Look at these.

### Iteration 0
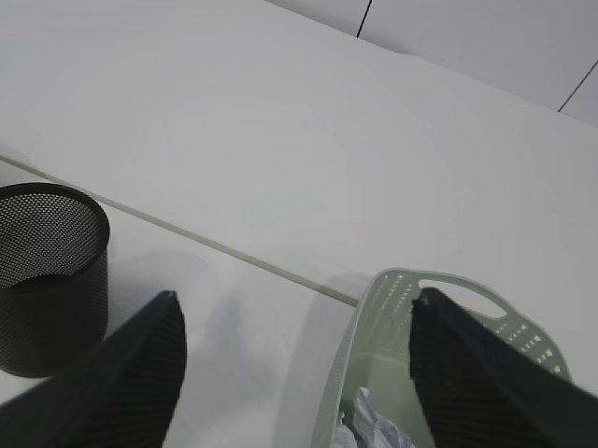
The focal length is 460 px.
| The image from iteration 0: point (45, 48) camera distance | 574 millimetres |

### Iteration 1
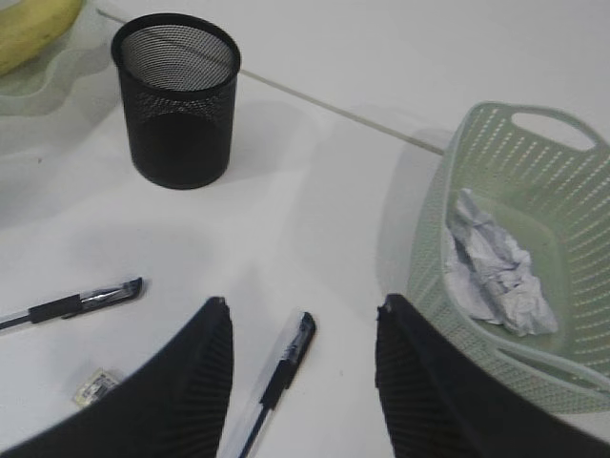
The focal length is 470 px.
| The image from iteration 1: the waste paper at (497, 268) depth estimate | 331 millimetres |

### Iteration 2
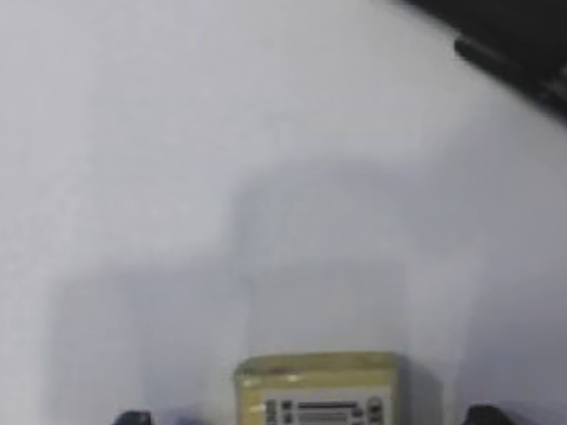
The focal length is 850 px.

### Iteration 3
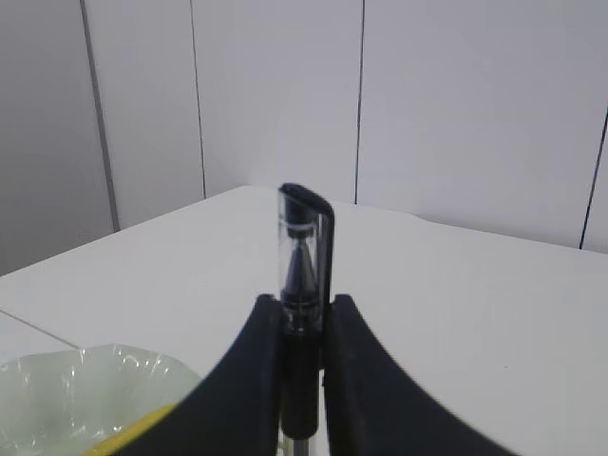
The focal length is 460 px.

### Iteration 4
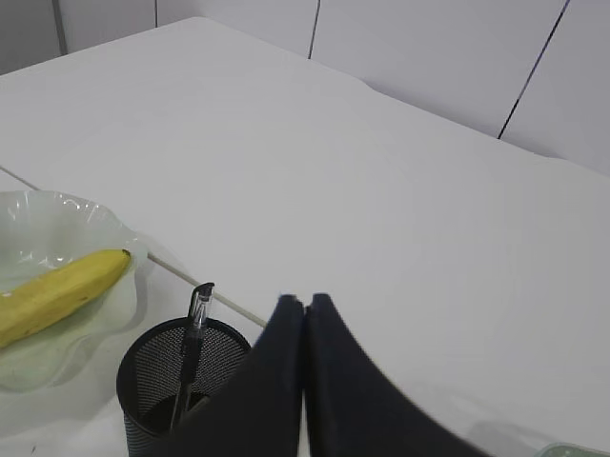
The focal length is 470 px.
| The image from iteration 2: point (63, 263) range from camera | 127 millimetres |
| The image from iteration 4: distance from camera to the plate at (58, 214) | 460 millimetres |
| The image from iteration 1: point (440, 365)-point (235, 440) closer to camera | point (440, 365) |
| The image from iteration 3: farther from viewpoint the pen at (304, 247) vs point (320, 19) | point (320, 19) |
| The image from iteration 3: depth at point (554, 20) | 698 millimetres |
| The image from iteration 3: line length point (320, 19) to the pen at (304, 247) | 867 millimetres |
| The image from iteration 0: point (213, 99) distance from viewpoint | 594 millimetres |
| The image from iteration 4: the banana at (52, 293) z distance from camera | 391 millimetres |
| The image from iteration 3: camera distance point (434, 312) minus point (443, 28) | -215 millimetres |
